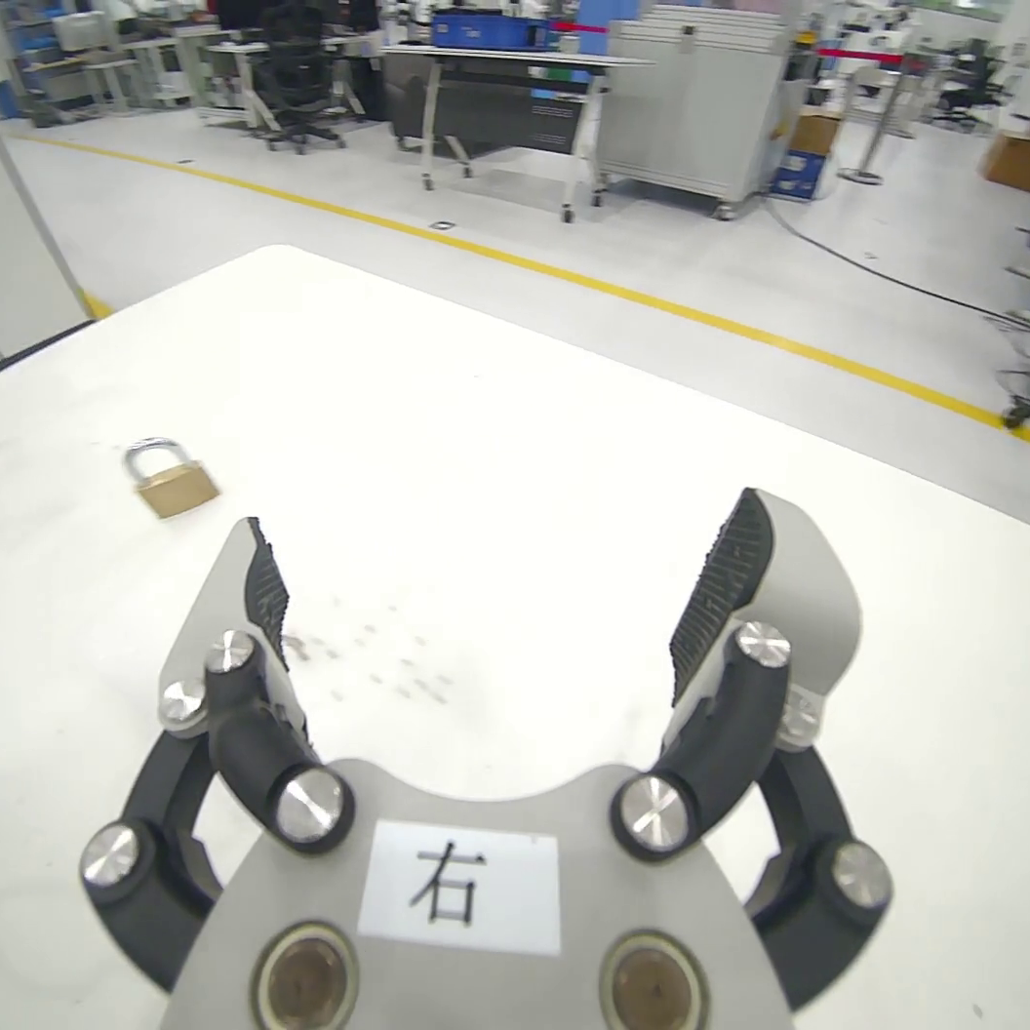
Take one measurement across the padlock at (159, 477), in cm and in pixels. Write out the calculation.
Physical size ≈ 4.3 cm
Endpoints: (136, 489), (193, 461)
Apparent size = sqrt((193 - 136)^2 + (489 - 461)^2) = 64 px
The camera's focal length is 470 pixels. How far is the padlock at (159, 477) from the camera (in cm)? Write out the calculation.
Distance from the camera = focal length * physical size / apparent size = 470 * 4.3 / 64 = 31.6 cm
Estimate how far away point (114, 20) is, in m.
3.836
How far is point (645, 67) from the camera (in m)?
2.409
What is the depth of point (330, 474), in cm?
34.8
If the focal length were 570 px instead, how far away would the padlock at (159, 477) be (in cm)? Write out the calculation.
Distance from the camera = focal length * physical size / apparent size = 570 * 4.3 / 64 = 38.3 cm
